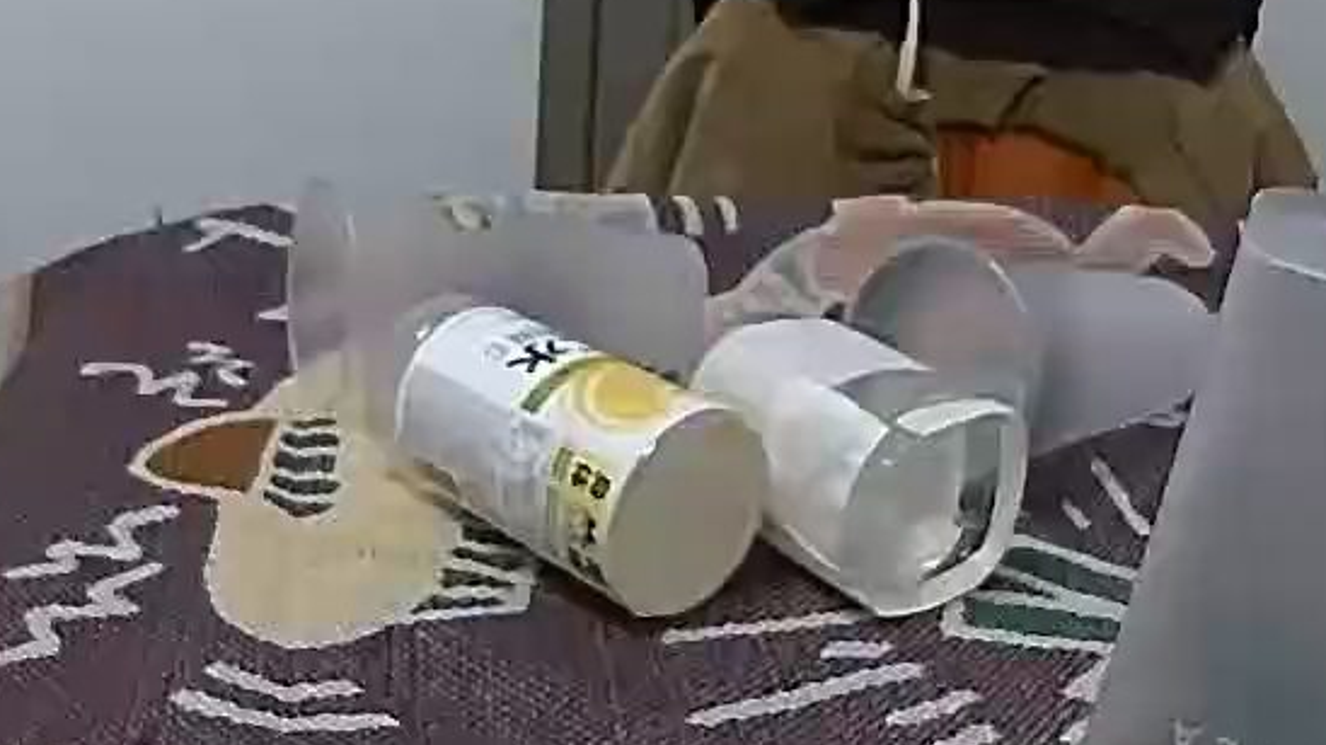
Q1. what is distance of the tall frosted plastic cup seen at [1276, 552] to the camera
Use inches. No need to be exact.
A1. 12 in

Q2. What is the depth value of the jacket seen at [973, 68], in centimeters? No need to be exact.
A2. 131 cm

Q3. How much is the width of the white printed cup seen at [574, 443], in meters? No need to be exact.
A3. 0.06 m

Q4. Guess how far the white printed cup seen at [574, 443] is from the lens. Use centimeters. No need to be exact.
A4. 41 cm

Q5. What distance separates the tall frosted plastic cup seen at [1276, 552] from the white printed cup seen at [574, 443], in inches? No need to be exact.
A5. 8 in

